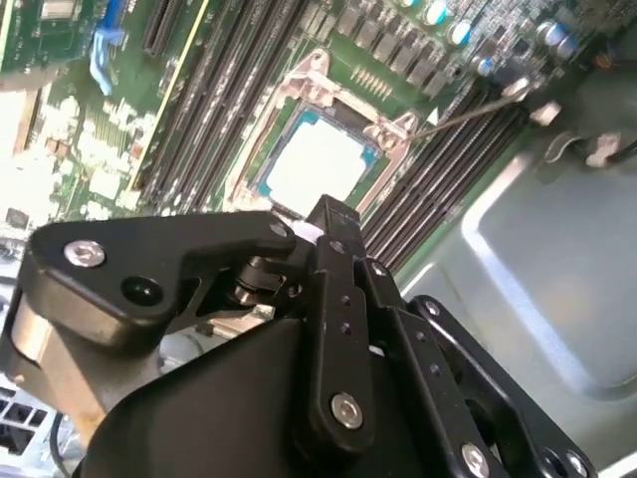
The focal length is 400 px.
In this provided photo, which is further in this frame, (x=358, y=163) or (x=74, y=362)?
(x=358, y=163)

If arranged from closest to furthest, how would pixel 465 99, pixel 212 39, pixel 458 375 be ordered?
pixel 458 375 → pixel 212 39 → pixel 465 99

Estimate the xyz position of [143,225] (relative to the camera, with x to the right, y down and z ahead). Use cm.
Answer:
(-3.6, -0.3, 8.2)

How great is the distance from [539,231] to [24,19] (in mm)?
216

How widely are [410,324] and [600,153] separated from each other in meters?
0.138

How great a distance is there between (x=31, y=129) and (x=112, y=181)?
4.4 centimetres

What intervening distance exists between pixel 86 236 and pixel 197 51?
139 mm

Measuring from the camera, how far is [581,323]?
0.150m

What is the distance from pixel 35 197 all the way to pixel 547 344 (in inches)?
10.42

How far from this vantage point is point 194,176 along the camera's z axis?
0.695ft

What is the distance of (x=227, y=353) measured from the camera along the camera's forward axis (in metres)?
0.071

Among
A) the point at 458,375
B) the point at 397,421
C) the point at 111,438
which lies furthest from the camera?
the point at 458,375

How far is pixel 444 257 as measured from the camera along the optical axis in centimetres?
23.5

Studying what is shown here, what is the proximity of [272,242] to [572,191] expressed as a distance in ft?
0.505

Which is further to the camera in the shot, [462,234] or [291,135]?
[462,234]

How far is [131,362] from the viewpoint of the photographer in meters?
0.066

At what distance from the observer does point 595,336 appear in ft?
0.471

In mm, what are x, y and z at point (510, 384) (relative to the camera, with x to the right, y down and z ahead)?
(49, 37, 99)

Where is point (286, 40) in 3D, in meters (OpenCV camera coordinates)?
(-0.015, -0.091, 0.181)

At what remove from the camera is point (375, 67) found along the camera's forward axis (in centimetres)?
18.9

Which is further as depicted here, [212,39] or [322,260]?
[212,39]

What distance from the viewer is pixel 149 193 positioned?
0.206 meters

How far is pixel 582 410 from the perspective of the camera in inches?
5.29
